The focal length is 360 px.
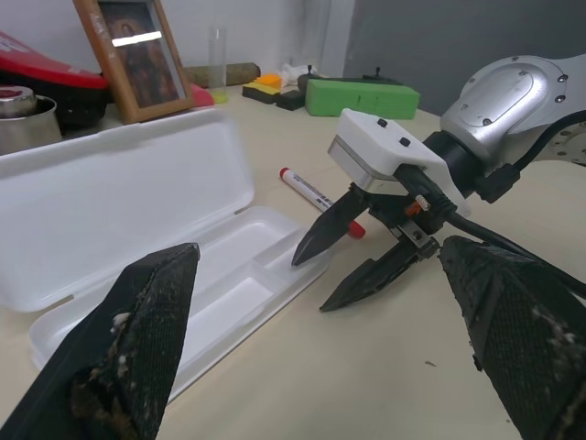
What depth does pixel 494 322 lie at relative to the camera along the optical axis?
0.08 m

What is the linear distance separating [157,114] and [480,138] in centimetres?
45.6

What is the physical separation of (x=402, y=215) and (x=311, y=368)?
109mm

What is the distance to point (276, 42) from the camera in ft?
2.60

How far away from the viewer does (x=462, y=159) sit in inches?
8.78

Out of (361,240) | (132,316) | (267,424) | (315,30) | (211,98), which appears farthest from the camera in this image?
(315,30)

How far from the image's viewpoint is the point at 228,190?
1.092 feet

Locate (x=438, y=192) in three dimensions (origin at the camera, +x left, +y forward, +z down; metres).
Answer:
(-0.070, 0.173, -0.015)

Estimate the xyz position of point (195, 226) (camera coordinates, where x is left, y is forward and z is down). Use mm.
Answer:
(83, 304, 3)

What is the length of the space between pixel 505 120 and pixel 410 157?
0.08m

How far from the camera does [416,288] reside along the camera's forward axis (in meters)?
0.28

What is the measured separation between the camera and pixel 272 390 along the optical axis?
197 mm

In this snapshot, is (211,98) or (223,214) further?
(211,98)

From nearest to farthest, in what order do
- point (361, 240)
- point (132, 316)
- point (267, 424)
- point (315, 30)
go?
point (132, 316)
point (267, 424)
point (361, 240)
point (315, 30)

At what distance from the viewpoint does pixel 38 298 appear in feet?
0.72

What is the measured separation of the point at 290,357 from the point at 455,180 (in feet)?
0.49

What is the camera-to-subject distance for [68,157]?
0.23 meters

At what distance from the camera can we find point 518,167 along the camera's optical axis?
221 mm

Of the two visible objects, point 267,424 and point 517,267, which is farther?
point 267,424

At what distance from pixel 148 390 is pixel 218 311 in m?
0.18

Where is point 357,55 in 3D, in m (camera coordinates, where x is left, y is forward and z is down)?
(-0.167, 0.930, -0.437)

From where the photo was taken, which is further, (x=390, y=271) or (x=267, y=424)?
(x=390, y=271)
